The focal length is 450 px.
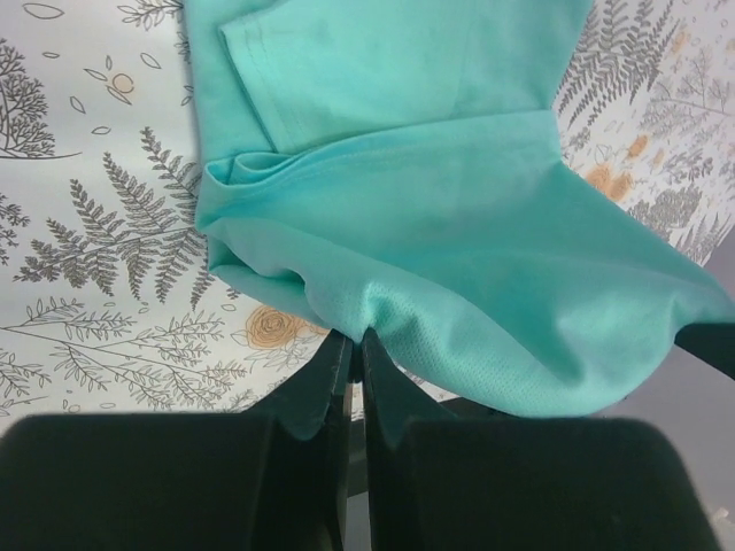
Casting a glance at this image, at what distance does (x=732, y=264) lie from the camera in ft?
2.05

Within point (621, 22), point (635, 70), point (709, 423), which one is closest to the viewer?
point (621, 22)

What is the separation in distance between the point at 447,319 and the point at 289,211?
0.11 metres

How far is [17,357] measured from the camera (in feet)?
0.71

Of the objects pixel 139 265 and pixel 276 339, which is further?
pixel 276 339

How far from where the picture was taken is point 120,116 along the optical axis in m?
0.18

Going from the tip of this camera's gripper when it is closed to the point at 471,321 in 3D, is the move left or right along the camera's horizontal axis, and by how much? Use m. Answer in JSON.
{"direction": "right", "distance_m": 0.038}

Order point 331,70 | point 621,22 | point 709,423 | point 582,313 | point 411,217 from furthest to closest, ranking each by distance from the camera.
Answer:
point 709,423 > point 621,22 > point 411,217 > point 331,70 > point 582,313

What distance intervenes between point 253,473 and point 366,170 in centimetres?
21.9

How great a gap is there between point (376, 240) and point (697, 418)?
0.72 meters

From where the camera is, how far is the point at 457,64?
9.53 inches

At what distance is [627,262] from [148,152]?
22.9 centimetres

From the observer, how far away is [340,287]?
139mm

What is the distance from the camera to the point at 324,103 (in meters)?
0.22

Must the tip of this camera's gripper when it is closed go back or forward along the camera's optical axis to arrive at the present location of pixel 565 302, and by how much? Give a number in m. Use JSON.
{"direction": "forward", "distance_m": 0.042}

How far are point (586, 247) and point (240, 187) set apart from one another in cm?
17.5

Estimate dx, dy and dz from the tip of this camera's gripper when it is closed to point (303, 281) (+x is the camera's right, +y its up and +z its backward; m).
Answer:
(-0.019, 0.017, -0.015)

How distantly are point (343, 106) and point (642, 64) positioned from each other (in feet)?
0.83

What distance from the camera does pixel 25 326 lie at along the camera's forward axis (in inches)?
8.34

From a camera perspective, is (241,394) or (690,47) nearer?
(241,394)

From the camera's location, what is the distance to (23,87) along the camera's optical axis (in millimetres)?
164

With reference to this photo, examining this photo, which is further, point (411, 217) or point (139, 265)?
point (411, 217)

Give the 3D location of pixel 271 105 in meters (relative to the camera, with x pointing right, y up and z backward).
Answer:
(-0.040, 0.080, -0.204)

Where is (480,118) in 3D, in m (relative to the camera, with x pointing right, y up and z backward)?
(0.071, 0.093, -0.260)

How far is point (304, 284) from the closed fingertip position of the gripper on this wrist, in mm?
28

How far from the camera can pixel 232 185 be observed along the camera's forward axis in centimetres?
20.7

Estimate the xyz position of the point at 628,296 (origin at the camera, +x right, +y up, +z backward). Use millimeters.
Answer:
(117, -7, -193)
